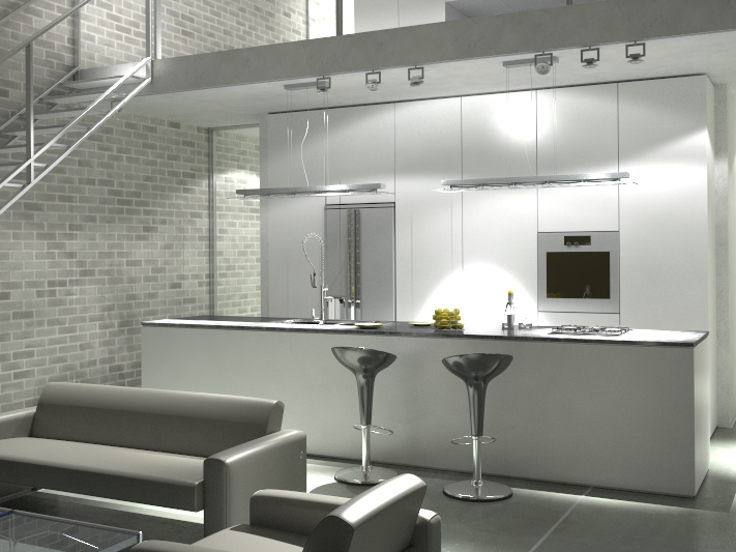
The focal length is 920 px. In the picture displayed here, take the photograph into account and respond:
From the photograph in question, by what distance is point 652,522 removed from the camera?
5.39 metres

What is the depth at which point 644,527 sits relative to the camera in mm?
5289

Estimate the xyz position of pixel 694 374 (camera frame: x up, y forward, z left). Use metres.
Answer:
(-0.61, 5.86, -2.04)

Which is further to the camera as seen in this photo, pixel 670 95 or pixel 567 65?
pixel 670 95

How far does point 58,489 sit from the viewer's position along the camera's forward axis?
5.01 meters

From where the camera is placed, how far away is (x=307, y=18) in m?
12.5

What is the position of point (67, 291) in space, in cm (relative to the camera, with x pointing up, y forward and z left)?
(-15, 848, 281)

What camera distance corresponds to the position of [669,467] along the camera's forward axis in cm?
594

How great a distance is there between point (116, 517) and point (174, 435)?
1.94 ft

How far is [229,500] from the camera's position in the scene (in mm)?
4619

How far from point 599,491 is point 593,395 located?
0.62m

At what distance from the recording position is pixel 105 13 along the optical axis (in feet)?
29.1

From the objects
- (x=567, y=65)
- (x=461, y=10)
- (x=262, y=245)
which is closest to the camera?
(x=567, y=65)

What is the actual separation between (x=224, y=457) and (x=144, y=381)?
332 centimetres

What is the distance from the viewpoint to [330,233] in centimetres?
904

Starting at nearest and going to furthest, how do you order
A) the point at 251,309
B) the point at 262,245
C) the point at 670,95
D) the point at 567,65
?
the point at 567,65 < the point at 670,95 < the point at 262,245 < the point at 251,309

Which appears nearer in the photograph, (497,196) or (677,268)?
(677,268)

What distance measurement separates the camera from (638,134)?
307 inches

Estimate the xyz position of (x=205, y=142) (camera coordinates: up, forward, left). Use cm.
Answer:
(153, 1041, 186)

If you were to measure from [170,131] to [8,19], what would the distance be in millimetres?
2361

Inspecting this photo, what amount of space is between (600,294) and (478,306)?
1.10m

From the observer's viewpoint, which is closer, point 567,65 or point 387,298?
point 567,65

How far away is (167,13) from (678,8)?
5.64m
